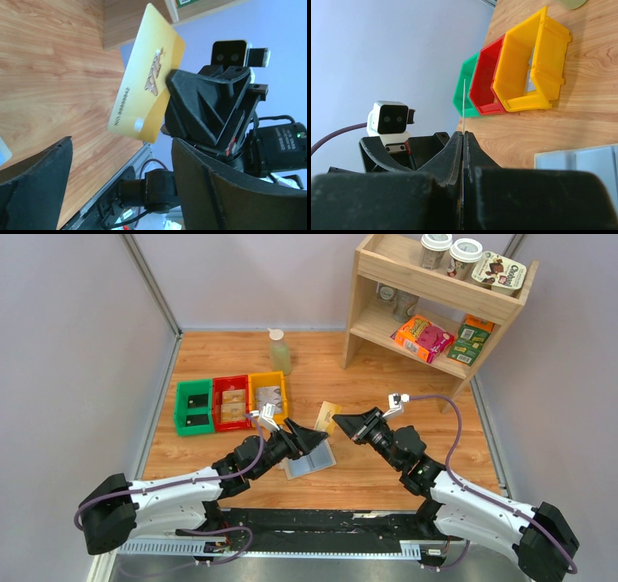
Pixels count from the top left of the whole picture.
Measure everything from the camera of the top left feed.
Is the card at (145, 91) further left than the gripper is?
No
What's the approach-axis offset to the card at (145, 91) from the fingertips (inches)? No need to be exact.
1
